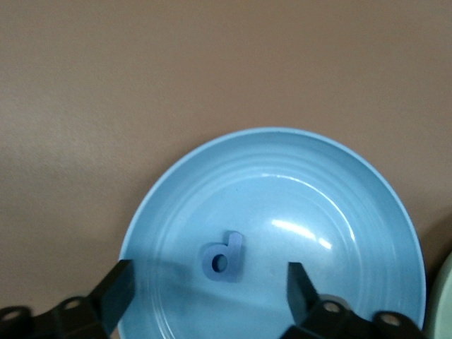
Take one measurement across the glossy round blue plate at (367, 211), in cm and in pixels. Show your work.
Actual span: about 18.6 cm
Opposite edges: (126, 233), (415, 233)
Span in pixels = 415 - 126 = 289 px
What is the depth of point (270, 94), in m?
0.210
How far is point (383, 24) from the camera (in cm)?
22.9
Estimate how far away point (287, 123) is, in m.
0.209
